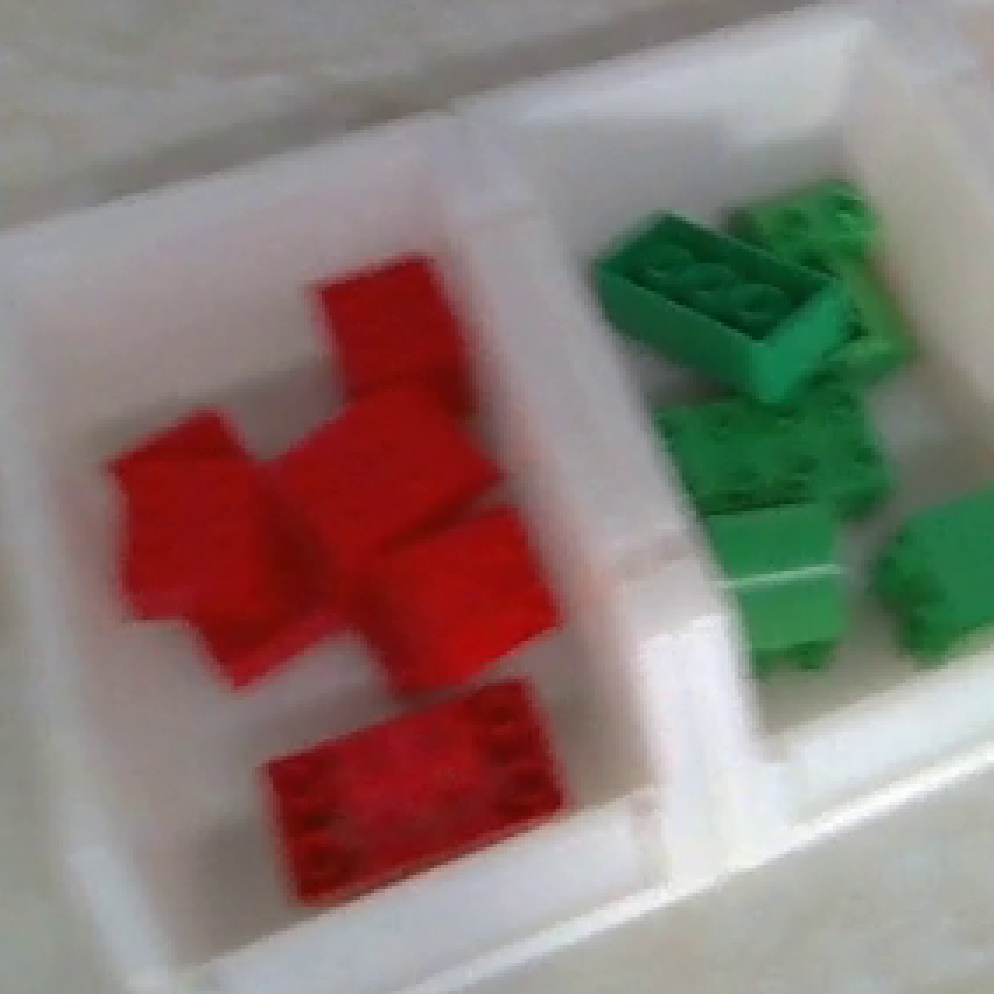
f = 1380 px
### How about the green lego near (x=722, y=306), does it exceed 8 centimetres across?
No

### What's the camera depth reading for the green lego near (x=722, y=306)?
35.3 centimetres

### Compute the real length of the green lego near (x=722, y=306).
6.6 centimetres

